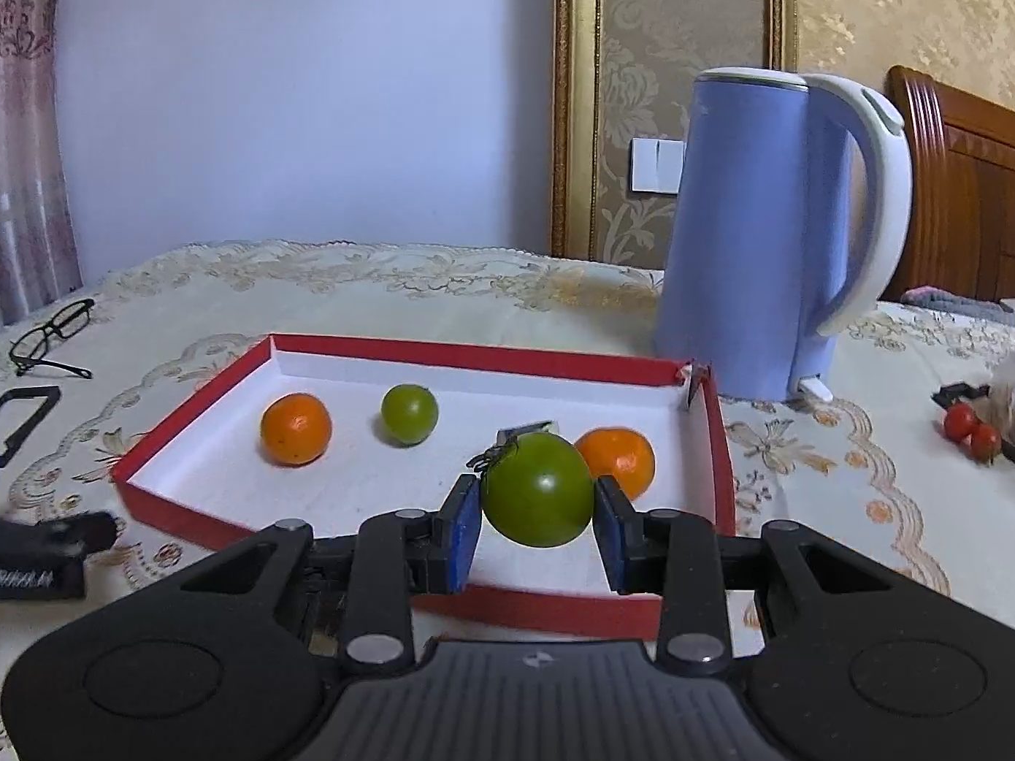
**Question:** In normalised coordinates running from -1 at the left edge to +1 at the right edge, is the tray seen at <199, 478>'s horizontal coordinate negative or positive?
**Answer:** negative

**Question:** If the left and right halves of the photo were swapped, would the part of the tray seen at <199, 478> end up in the right half?
**Answer:** yes

